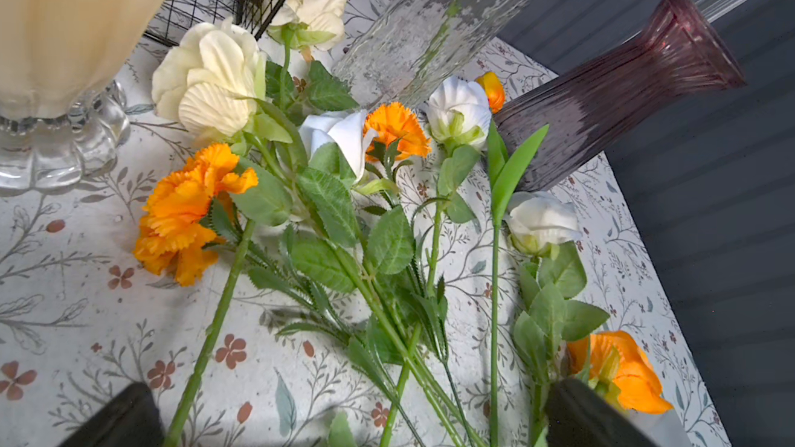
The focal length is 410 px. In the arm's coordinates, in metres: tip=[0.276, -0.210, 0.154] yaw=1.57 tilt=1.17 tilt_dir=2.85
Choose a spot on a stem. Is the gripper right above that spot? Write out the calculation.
Stem: at (251, 225)
Where the gripper would land: (182, 439)
Offset right in the picture ≈ 0.010 m
Offset up in the picture ≈ 0.098 m
Picture right, in the arm's axes = (cos(yaw), sin(yaw)) = (cos(1.57), sin(1.57)) = (0.001, 1.000)
Picture up, in the arm's axes = (-sin(yaw), cos(yaw)) = (-1.000, 0.001)
Move = offset right × picture right + offset up × picture up = 0.010 × (0.001, 1.000) + 0.098 × (-1.000, 0.001) = (-0.098, 0.010) m
New position = tip + move = (0.276, -0.210) + (-0.098, 0.010) = (0.178, -0.200) m
Length of the move = √((-0.098)² + 0.010²) = 0.099 m
Lined up (within 0.02 m)? 0.099 ≥ 0.02, so no
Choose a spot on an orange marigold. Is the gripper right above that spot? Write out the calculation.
Orange marigold: at (395, 121)
Where the gripper would land: (182, 439)
Offset right in the picture ≈ 0.110 m
Offset up in the picture ≈ 0.206 m
Picture right, in the arm's axes = (cos(yaw), sin(yaw)) = (cos(1.57), sin(1.57)) = (0.001, 1.000)
Picture up, in the arm's axes = (-sin(yaw), cos(yaw)) = (-1.000, 0.001)
Move = offset right × picture right + offset up × picture up = 0.110 × (0.001, 1.000) + 0.206 × (-1.000, 0.001) = (-0.206, 0.110) m
New position = tip + move = (0.276, -0.210) + (-0.206, 0.110) = (0.070, -0.100) m
Length of the move = √((-0.206)² + 0.110²) = 0.234 m
Lined up (within 0.02 m)? 0.234 ≥ 0.02, so no
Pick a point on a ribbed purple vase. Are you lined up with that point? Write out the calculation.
Ribbed purple vase: at (673, 61)
Where the gripper would land: (182, 439)
Offset right in the picture ≈ 0.286 m
Offset up in the picture ≈ 0.246 m
Picture right, in the arm's axes = (cos(yaw), sin(yaw)) = (cos(1.57), sin(1.57)) = (0.001, 1.000)
Picture up, in the arm's axes = (-sin(yaw), cos(yaw)) = (-1.000, 0.001)
Move = offset right × picture right + offset up × picture up = 0.286 × (0.001, 1.000) + 0.246 × (-1.000, 0.001) = (-0.246, 0.286) m
New position = tip + move = (0.276, -0.210) + (-0.246, 0.286) = (0.030, 0.076) m
Length of the move = √((-0.246)² + 0.286²) = 0.377 m
Lined up (within 0.02 m)? 0.377 ≥ 0.02, so no
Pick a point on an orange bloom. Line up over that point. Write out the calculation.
Orange bloom: at (174, 237)
Where the gripper would land: (182, 439)
Offset right in the picture ≈ -0.031 m
Offset up in the picture ≈ 0.073 m
Picture right, in the arm's axes = (cos(yaw), sin(yaw)) = (cos(1.57), sin(1.57)) = (0.001, 1.000)
Picture up, in the arm's axes = (-sin(yaw), cos(yaw)) = (-1.000, 0.001)
Move = offset right × picture right + offset up × picture up = -0.031 × (0.001, 1.000) + 0.073 × (-1.000, 0.001) = (-0.073, -0.031) m
New position = tip + move = (0.276, -0.210) + (-0.073, -0.031) = (0.203, -0.241) m
Length of the move = √((-0.073)² + (-0.031)²) = 0.079 m
Lined up to begin with (within 0.02 m)? 0.079 ≥ 0.02, so no
